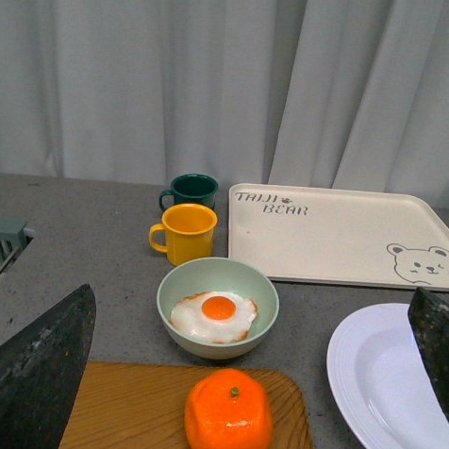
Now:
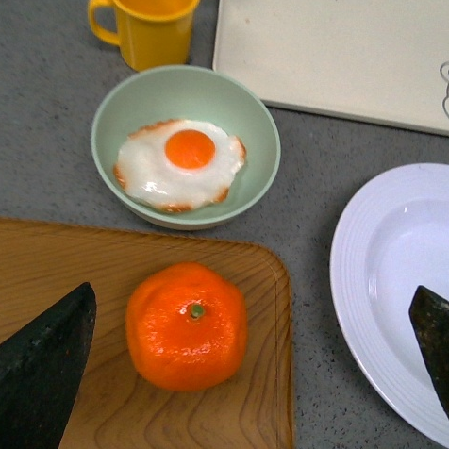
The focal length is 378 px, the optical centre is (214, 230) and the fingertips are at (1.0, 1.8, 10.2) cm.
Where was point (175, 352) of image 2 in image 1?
[221, 423]
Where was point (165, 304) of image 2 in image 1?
[212, 389]
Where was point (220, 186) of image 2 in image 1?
[241, 330]
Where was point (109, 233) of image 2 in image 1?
[166, 367]
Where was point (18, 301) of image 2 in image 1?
[104, 415]
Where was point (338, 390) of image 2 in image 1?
out of view
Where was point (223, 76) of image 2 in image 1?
[236, 261]
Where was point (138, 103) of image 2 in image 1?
[183, 282]
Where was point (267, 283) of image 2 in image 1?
[284, 395]
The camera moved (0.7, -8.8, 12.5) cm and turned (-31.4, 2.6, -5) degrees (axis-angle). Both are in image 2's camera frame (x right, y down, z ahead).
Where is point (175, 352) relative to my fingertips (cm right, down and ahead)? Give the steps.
In image 1: (221, 423)
Lens distortion: small
Without the rotation = (221, 423) rotated by (31.4, -2.6, 5) degrees = (197, 201)
Shift in y = 201 − 352 = -151 px
Pixels from centre = 201 − 230 = -29 px
Depth = (focal length × move down − pixels from centre × move ahead) / shift = (378 × (-8.8) − (-29) × 12.5) / (-151) = (-3326.4 − (-362.5)) / (-151) = -2963.9 / (-151) = 19.6 cm
Right of the camera = (x − centre x) × depth / focal length = (175 − 214) × 19.6 / 378 = -2.0 cm
Down from the camera = (y − centre y) × depth / focal length = (352 − 230) × 19.6 / 378 = 6.3 cm
Offset = (right, down, depth) − fingertips = (-2.0, 6.3, 19.6) − (1.0, 1.8, 10.2) = (-3.0, 4.5, 9.4) cm
Between the fingers? no
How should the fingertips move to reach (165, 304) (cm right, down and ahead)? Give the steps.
In image 1: (212, 389)
Lens distortion: small
Without the rotation = (212, 389) rotated by (31.4, -2.6, 5) degrees = (191, 172)
Shift in y = 172 − 304 = -132 px
Pixels from centre = 172 − 230 = -58 px
Depth = (focal length × move down − pixels from centre × move ahead) / shift = (378 × (-8.8) − (-58) × 12.5) / (-132) = (-3326.4 − (-725)) / (-132) = -2601.4 / (-132) = 19.7 cm
Right of the camera = (x − centre x) × depth / focal length = (165 − 214) × 19.7 / 378 = -2.6 cm
Down from the camera = (y − centre y) × depth / focal length = (304 − 230) × 19.7 / 378 = 3.9 cm
Offset = (right, down, depth) − fingertips = (-2.6, 3.9, 19.7) − (1.0, 1.8, 10.2) = (-3.6, 2.1, 9.5) cm
Between the fingers? no
